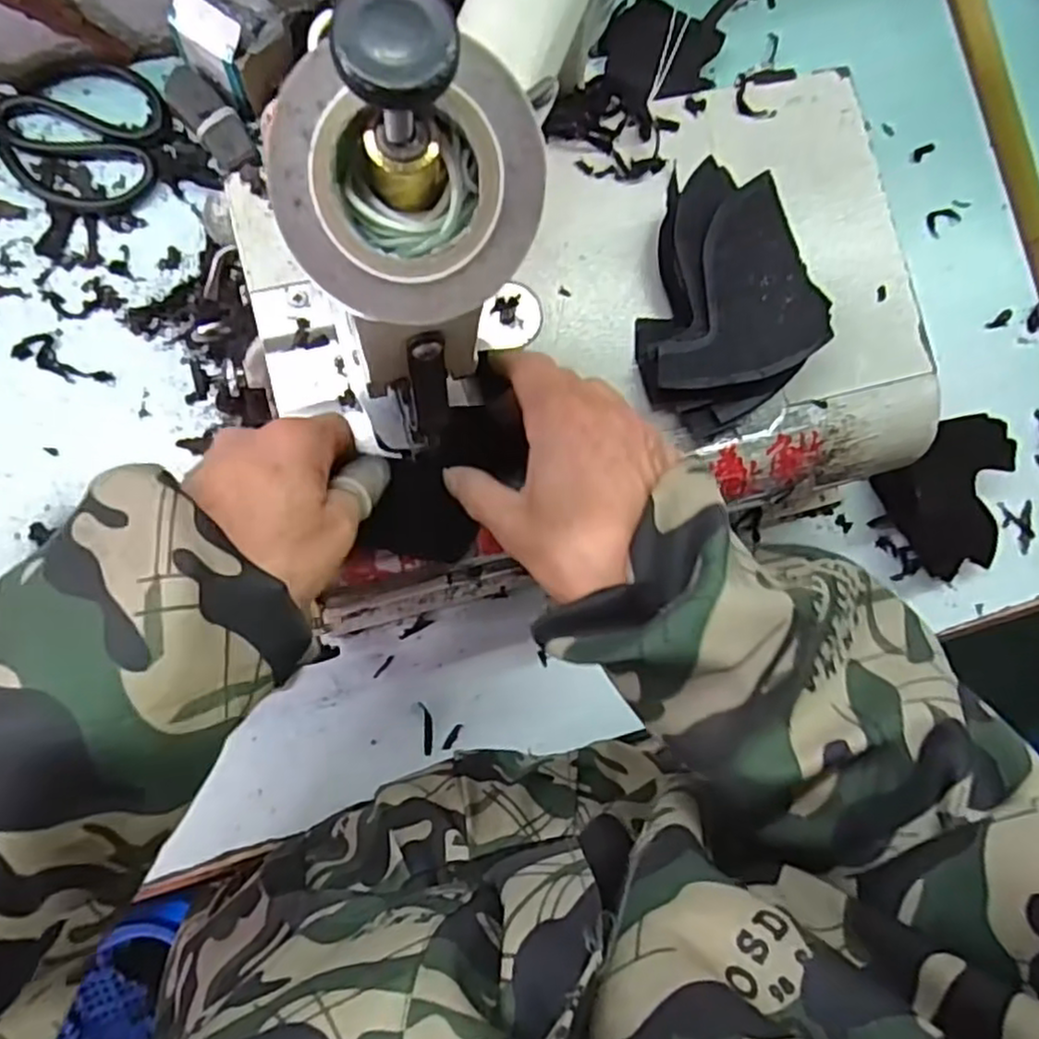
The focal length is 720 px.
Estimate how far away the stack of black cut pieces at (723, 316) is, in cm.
36.2
